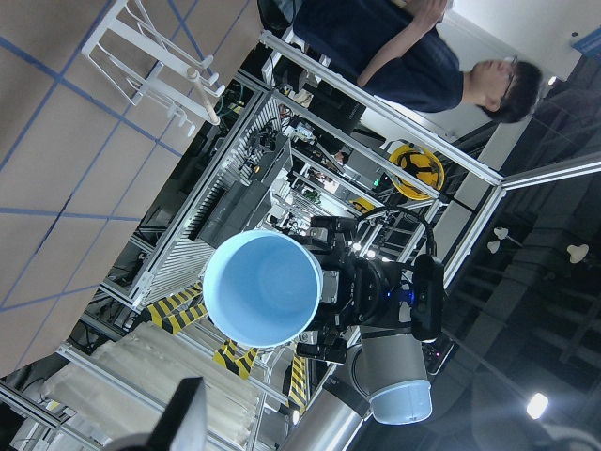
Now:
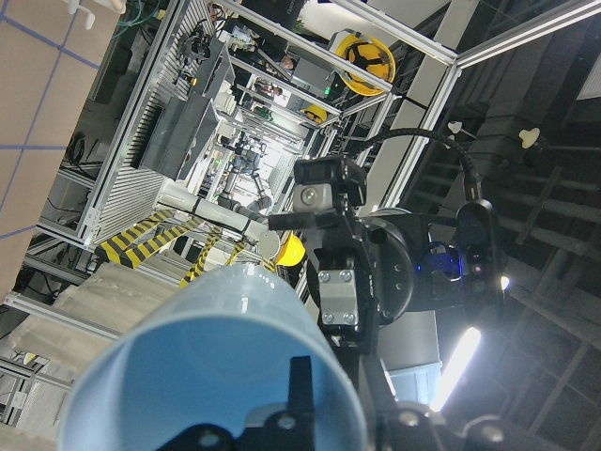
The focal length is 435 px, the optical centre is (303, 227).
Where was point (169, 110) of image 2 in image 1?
[231, 192]
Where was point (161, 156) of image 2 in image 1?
[217, 232]
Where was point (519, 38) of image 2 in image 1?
[563, 172]
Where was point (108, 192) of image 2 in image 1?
[164, 259]
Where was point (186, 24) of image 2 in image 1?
[259, 122]
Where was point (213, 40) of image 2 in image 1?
[279, 134]
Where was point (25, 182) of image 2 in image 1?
[103, 247]
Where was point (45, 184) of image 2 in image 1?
[117, 249]
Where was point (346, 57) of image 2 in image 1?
[399, 164]
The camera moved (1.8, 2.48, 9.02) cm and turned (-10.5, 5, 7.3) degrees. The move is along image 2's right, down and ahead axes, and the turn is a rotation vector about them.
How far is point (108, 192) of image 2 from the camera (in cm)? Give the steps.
In image 1: (164, 259)
Lens distortion: small
Corrected for the turn = (164, 259) rotated by (10.5, -5, -7.3) degrees = (121, 199)
Disparity in x = 121 - 108 = 13 px
Pixels from centre = 121 - 303 = -182 px
Depth = (focal length * move right - pixels from centre * move ahead) / disparity = (435 * 1.8 - (-182) * 9.02) / 13 = (783 - (-1641.64)) / 13 = 2424.64 / 13 = 186.5 cm
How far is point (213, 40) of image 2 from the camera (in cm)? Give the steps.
In image 1: (279, 134)
Lens distortion: small
Corrected for the turn = (279, 134) rotated by (10.5, -5, -7.3) degrees = (220, 52)
Disparity in y = 52 - 40 = 12 px
Pixels from centre = 52 - 227 = -175 px
Depth = (focal length * move down - pixels from centre * move ahead) / disparity = (435 * 2.48 - (-175) * 9.02) / 12 = (1078.8 - (-1578.5)) / 12 = 2657.3 / 12 = 221.4 cm
